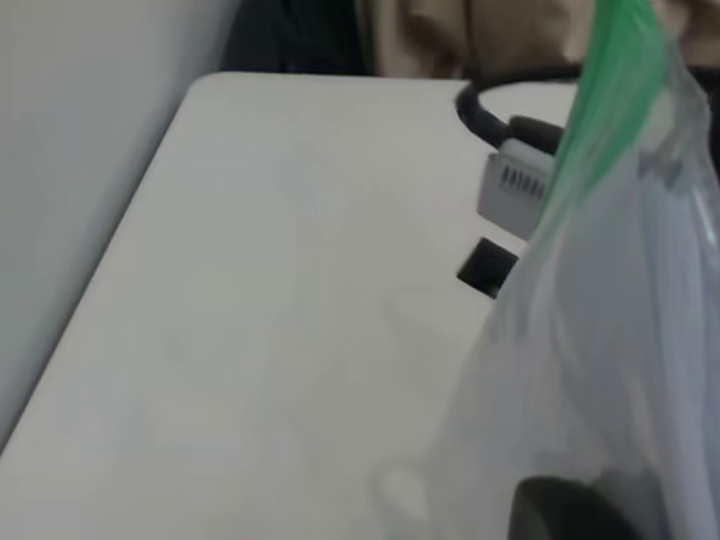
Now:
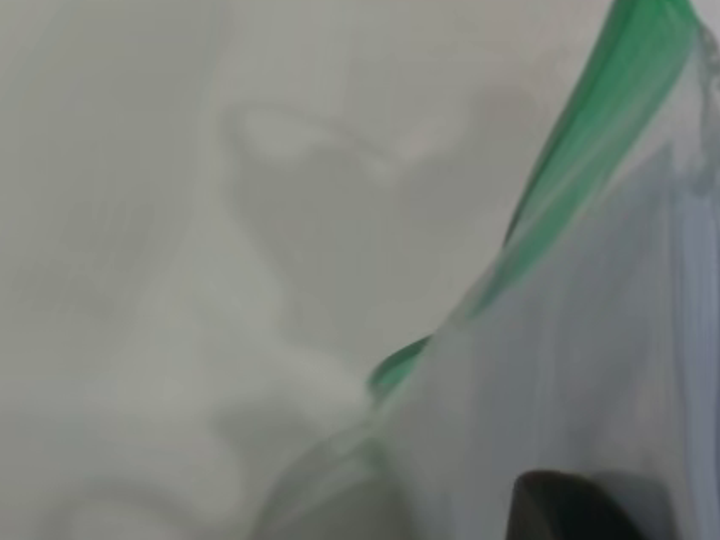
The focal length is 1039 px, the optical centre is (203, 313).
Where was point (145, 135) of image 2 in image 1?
[306, 538]
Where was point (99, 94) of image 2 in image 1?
[261, 513]
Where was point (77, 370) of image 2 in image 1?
out of view
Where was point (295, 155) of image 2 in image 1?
[433, 516]
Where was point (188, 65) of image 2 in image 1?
[324, 459]
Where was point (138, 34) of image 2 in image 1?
[279, 444]
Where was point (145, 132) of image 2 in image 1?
[305, 535]
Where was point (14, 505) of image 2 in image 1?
out of view
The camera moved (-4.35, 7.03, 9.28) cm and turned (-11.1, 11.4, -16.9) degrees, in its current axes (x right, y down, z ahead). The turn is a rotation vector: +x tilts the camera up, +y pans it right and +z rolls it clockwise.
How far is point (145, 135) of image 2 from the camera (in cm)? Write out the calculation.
Same point in image 1: (306, 538)
Lens distortion: small
Without the rotation = (306, 538) rotated by (11.1, -11.4, 16.9) degrees = (62, 326)
Shift in y = 326 − 135 = 191 px
Pixels from centre = 326 − 313 = 13 px
Depth = (focal length × move down − pixels from centre × move ahead) ÷ shift = (1039 × 7.03 − 13 × 9.28) ÷ 191 = (7304.17 − 120.64) ÷ 191 = 7183.53 ÷ 191 = 37.6 cm
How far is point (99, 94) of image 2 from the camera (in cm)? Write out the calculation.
Same point in image 1: (261, 513)
Lens distortion: small
Without the rotation = (261, 513) rotated by (11.1, -11.4, 16.9) degrees = (25, 290)
Shift in y = 290 − 94 = 196 px
Pixels from centre = 290 − 313 = -23 px
Depth = (focal length × move down − pixels from centre × move ahead) ÷ shift = (1039 × 7.03 − (-23) × 9.28) ÷ 196 = (7304.17 − (-213.44)) ÷ 196 = 7517.61 ÷ 196 = 38.4 cm
